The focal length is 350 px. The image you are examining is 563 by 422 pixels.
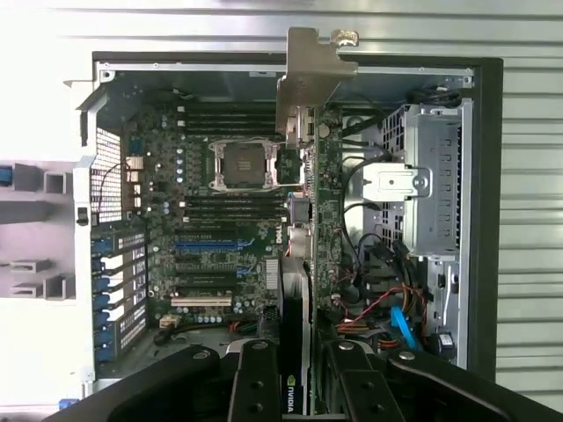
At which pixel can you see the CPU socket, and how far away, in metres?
(244, 162), 0.504 metres

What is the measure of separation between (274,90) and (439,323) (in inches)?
14.37

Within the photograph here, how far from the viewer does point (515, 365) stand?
0.545m

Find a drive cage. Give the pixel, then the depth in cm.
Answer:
(431, 176), 43.4 cm

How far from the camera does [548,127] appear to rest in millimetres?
523

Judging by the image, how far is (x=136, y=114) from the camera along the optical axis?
488mm

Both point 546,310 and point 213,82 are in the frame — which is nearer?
point 213,82

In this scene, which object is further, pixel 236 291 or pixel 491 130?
pixel 236 291

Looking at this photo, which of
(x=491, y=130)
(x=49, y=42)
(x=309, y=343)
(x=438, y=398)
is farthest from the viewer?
(x=49, y=42)

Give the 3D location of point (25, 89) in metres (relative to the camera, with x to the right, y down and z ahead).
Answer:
(-0.382, -0.189, 0.513)

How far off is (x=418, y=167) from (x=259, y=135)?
0.221m

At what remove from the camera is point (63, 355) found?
527 mm

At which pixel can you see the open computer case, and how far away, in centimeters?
(493, 221), 37.2 centimeters

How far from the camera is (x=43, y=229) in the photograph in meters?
0.515

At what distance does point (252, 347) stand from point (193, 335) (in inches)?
16.46

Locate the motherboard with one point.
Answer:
(202, 210)

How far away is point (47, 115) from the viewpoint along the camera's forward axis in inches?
20.27

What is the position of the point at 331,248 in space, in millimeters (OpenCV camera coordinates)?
(75, 49, 514)

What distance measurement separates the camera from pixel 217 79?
1.339ft

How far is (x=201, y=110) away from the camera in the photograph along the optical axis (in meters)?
0.499

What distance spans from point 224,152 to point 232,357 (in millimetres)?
426

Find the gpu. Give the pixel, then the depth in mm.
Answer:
[328, 221], 514 mm
